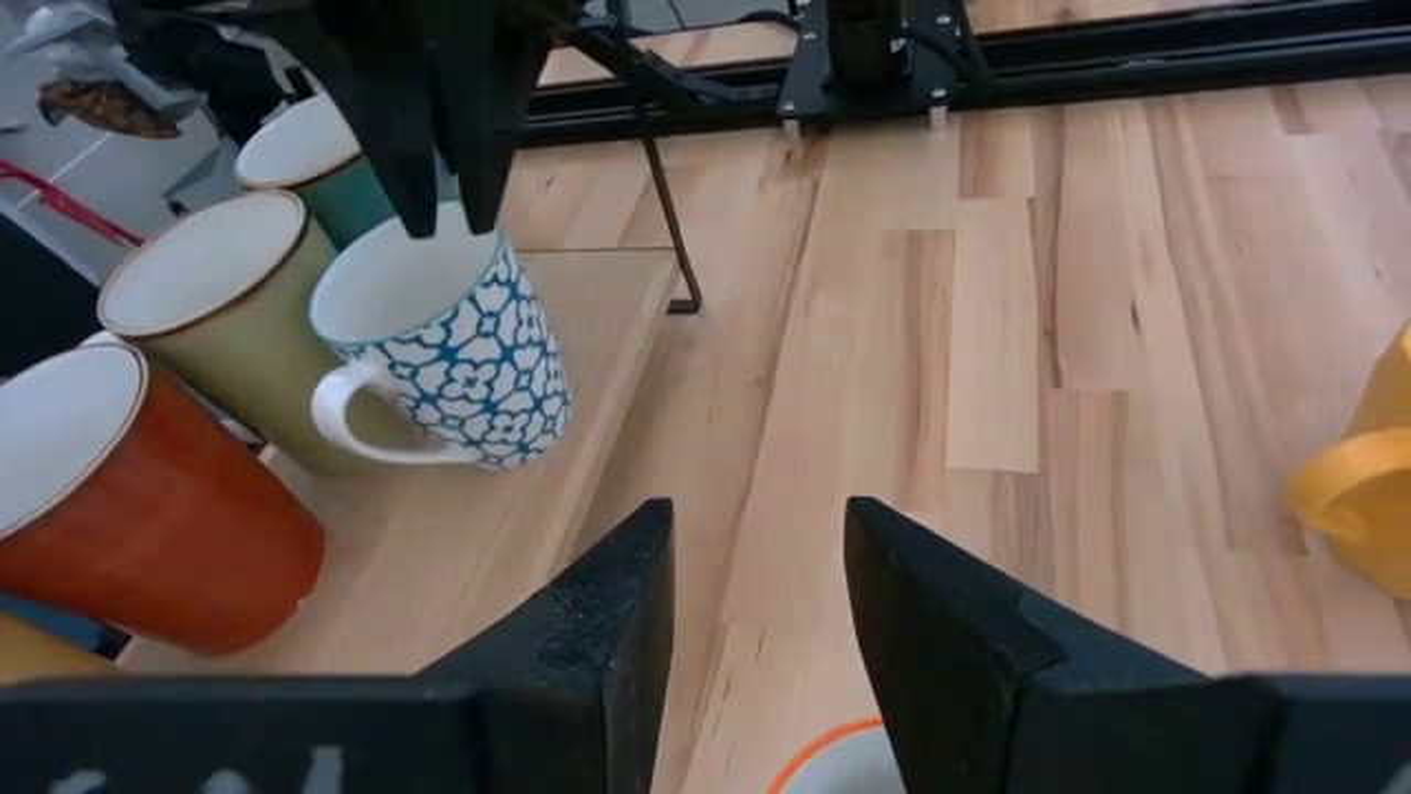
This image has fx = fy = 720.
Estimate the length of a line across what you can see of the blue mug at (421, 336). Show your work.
Physical size ≈ 9.4 cm
Opposite edges: (325, 339), (552, 334)
Apparent size = √((552 − 325)² + (339 − 334)²) = 227 px
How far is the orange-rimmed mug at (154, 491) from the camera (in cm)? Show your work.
Physical size ≈ 9.0 cm
Opposite edges: (113, 623), (186, 394)
Apparent size = √((186 − 113)² + (623 − 394)²) = 240 px
Depth = focal length × physical size ÷ apparent size = 720 × 9.0 ÷ 240 = 27.0 cm
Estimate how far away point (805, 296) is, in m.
0.439
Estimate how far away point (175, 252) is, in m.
0.316
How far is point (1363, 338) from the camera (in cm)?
33.6
